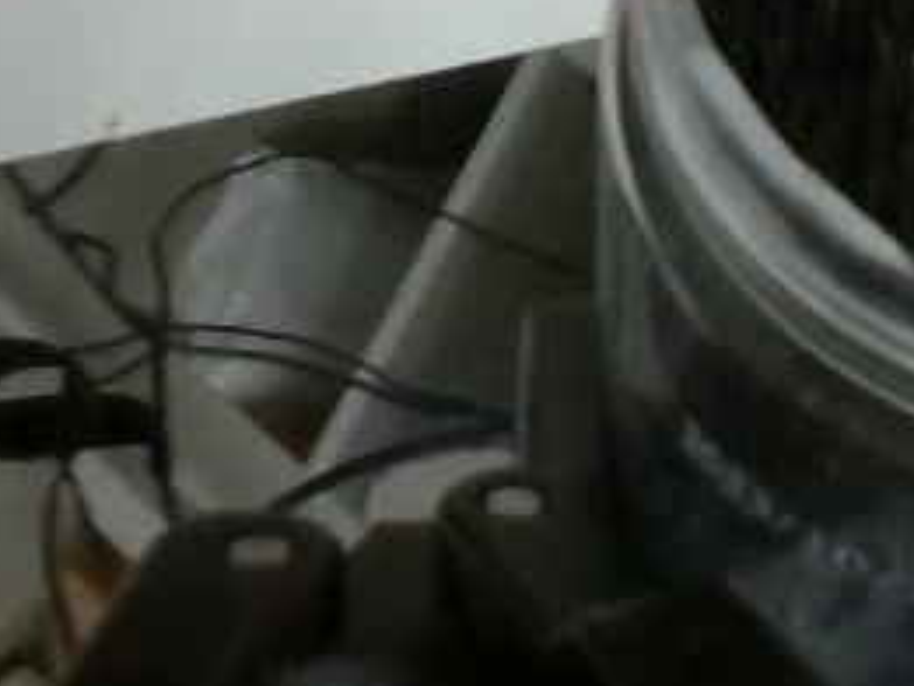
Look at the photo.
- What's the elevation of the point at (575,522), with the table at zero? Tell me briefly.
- The point at (575,522) is 0.201 meters above the table.
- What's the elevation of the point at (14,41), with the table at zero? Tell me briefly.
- The point at (14,41) is 0.000 meters above the table.
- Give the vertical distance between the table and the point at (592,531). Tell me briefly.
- The point at (592,531) is 0.203 meters above the table.
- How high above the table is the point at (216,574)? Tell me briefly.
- Measured up from the table, the point at (216,574) is at 0.188 meters.
